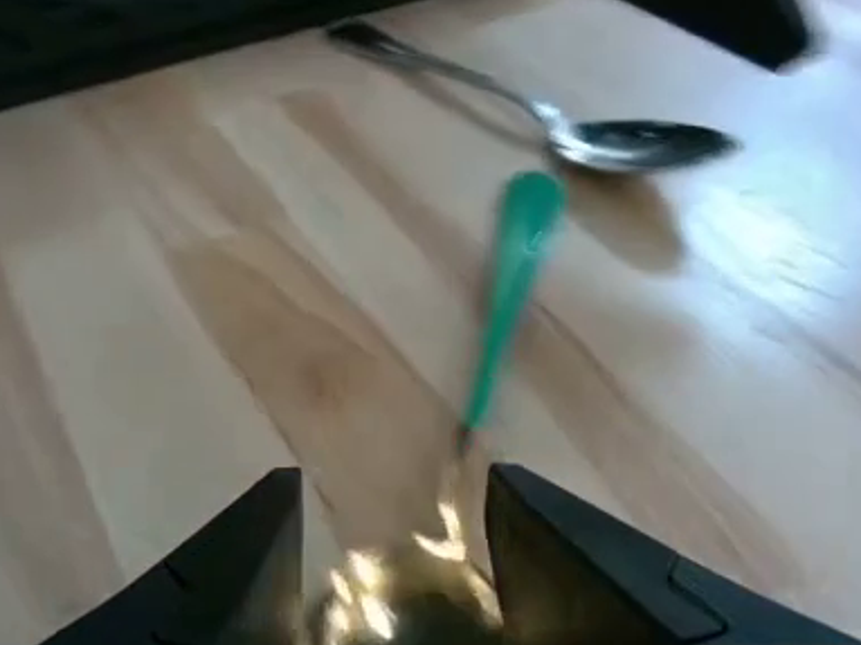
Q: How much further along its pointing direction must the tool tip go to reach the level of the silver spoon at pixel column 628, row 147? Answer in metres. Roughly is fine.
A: Roughly 0.15 metres ahead of the tips.
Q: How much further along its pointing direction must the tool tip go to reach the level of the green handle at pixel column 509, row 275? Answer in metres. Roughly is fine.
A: Roughly 0.12 metres ahead of the tips.
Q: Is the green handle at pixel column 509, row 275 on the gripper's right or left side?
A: I'm going with right.
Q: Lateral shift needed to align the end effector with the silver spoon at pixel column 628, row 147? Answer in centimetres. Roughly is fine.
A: Estimate: 8 centimetres to the right.
